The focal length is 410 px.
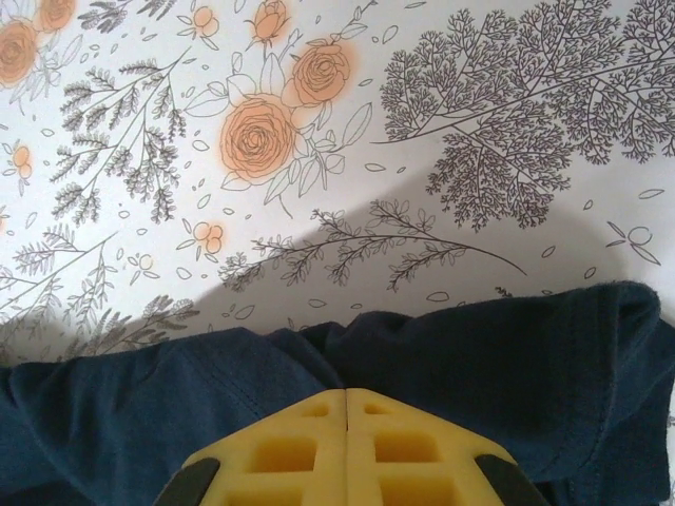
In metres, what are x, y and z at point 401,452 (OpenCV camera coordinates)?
(0.011, 0.035, 0.072)

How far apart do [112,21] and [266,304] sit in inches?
7.04

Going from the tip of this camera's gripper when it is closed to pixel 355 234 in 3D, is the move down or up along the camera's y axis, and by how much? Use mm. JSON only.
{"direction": "up", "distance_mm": 43}

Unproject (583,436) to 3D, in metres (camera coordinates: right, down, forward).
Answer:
(0.067, 0.051, 0.112)

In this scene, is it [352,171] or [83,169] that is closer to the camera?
[352,171]

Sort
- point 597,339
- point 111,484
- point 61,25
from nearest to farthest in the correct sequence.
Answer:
point 597,339 < point 111,484 < point 61,25

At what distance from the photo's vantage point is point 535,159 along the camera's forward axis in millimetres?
154

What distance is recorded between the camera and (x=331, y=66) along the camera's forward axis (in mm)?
181

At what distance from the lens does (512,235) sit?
0.156 m

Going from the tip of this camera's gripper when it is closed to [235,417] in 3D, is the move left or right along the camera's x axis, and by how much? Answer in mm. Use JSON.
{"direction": "left", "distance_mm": 41}

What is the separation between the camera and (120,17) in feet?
0.724

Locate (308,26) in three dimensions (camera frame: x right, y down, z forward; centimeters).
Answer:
(-1.5, -10.3, 18.6)

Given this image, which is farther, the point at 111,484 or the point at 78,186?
the point at 78,186

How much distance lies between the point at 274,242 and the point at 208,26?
115 mm

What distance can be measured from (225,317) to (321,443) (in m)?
0.134

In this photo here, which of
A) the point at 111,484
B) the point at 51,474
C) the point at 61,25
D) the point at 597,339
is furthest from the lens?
the point at 61,25

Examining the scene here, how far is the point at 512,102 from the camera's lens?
0.157 meters

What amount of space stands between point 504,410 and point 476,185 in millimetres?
83

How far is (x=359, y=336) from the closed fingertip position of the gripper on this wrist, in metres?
0.058

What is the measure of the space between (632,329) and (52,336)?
271 millimetres

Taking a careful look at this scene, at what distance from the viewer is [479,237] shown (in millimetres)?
159

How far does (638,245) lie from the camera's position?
0.142 m

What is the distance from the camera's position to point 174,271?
0.203 m

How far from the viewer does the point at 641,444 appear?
0.431 feet

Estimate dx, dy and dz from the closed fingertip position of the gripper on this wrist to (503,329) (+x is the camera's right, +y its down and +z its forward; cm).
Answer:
(5.1, -1.1, 3.9)

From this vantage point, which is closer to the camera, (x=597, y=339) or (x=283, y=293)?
(x=597, y=339)

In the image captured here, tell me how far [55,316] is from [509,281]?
23.5cm
